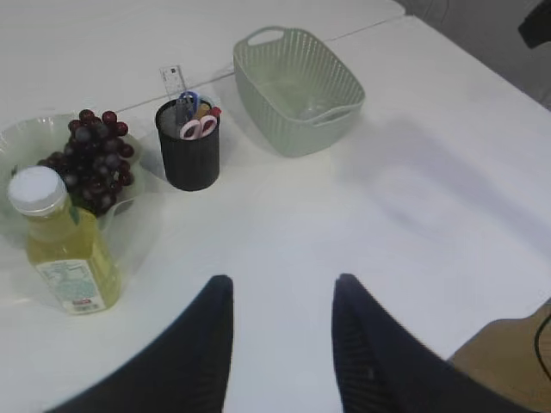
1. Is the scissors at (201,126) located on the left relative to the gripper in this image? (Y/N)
Y
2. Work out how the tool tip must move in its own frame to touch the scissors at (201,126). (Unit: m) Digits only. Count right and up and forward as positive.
-0.099, -0.043, 0.429
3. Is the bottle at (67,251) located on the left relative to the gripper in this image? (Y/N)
Y
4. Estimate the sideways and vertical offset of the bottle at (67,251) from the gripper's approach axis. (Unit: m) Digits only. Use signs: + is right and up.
-0.194, -0.117
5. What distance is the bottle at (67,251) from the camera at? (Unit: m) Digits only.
0.389
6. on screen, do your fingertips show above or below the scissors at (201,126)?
below
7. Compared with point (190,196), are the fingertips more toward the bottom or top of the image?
bottom
